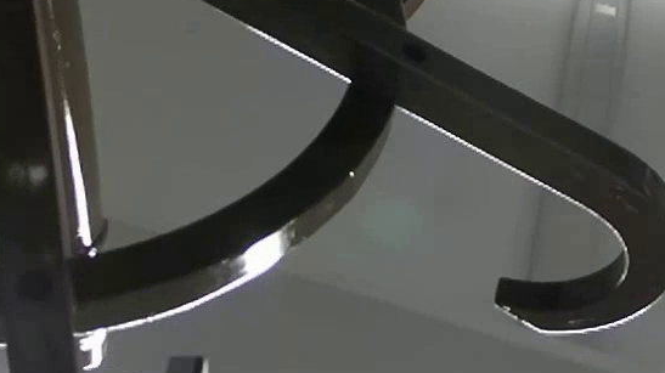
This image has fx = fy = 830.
closer one? the curved hook @ (637, 235) / the surface at (613, 52)
A) the surface at (613, 52)
B) the curved hook @ (637, 235)
=> B)
Which one is more distant from the lens: the surface at (556, 340) or the surface at (208, 163)?
A) the surface at (556, 340)
B) the surface at (208, 163)
=> B)
From the camera, how far is the surface at (469, 250)?
A) 2.05 meters
B) 0.99 meters
C) 0.48 meters
D) 0.23 meters
=> A)
